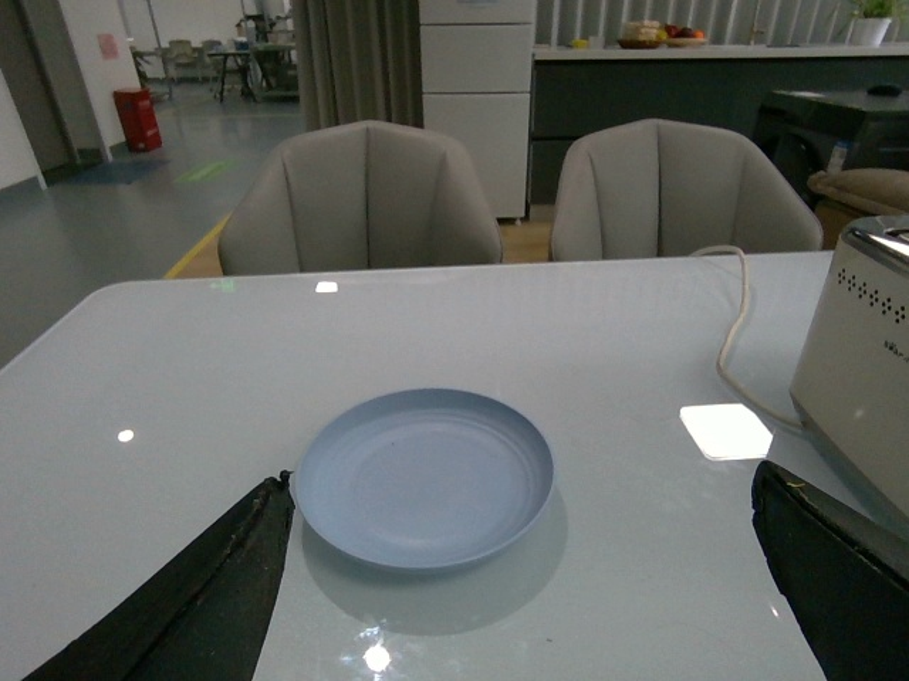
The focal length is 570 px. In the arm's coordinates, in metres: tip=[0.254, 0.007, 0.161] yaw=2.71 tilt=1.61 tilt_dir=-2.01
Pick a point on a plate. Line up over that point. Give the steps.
Plate: pixel (423, 478)
Going straight down, the gripper lands: below the picture
Gap right in the picture ~ -0.023 m
Gap up in the picture ~ 0.275 m
Picture right, in the arm's axes = (cos(yaw), sin(yaw)) = (cos(2.71), sin(2.71)) = (-0.908, 0.418)
Picture up, in the arm's axes = (-sin(yaw), cos(yaw)) = (-0.418, -0.908)
Move = gap right * picture right + gap up * picture up = -0.023 * (-0.908, 0.418) + 0.275 * (-0.418, -0.908) = (-0.094, -0.259) m
Goal = tip + move = (0.254, 0.007) + (-0.094, -0.259) = (0.160, -0.252) m
Length of the move = sqrt((-0.094)**2 + (-0.259)**2) = 0.276 m
Lined up to begin with (within 0.02 m)? 0.276 >= 0.02, so no
